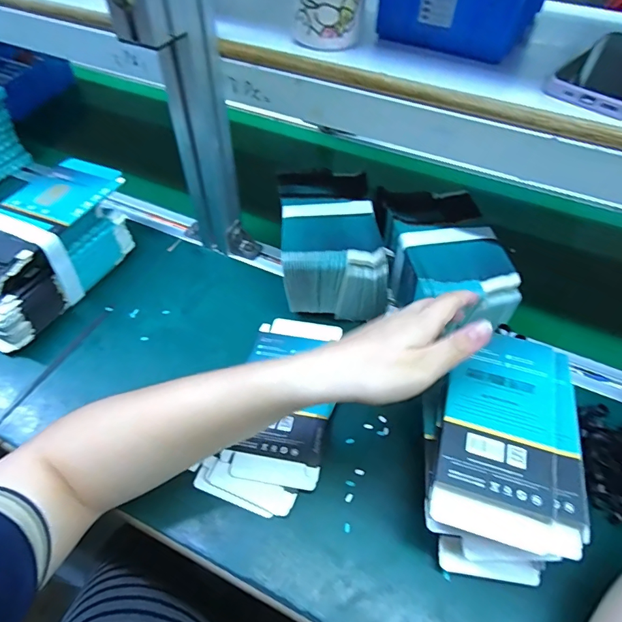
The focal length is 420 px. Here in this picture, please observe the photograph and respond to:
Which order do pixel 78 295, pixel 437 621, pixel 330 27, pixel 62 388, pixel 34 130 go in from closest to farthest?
pixel 437 621 → pixel 330 27 → pixel 62 388 → pixel 78 295 → pixel 34 130

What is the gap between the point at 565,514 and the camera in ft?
0.933

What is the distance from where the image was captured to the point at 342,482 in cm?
37.1

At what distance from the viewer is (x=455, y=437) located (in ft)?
0.987

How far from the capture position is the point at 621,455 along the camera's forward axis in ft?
1.223

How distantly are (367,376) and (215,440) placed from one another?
0.402 ft

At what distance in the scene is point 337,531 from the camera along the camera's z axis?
34.7 centimetres

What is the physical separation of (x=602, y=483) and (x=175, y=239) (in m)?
0.530

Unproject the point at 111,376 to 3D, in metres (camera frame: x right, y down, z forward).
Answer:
(-0.206, 0.068, 0.438)

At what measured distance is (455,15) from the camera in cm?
36.6

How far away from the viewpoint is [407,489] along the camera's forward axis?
1.222ft

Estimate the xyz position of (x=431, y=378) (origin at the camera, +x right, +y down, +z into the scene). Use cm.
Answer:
(8.2, 4.7, 28.7)

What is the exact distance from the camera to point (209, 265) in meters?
0.537

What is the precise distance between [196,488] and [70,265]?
0.275 metres

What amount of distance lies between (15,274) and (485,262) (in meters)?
0.469

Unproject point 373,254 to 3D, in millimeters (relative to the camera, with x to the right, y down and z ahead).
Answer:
(62, -56, 420)

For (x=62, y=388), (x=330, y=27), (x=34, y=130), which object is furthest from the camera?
(x=34, y=130)

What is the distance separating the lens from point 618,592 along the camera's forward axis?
29.1cm

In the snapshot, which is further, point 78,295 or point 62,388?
point 78,295

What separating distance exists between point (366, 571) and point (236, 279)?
1.113 feet

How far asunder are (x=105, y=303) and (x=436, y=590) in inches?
17.06

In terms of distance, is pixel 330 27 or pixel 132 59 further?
pixel 132 59

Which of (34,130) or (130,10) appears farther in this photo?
(34,130)
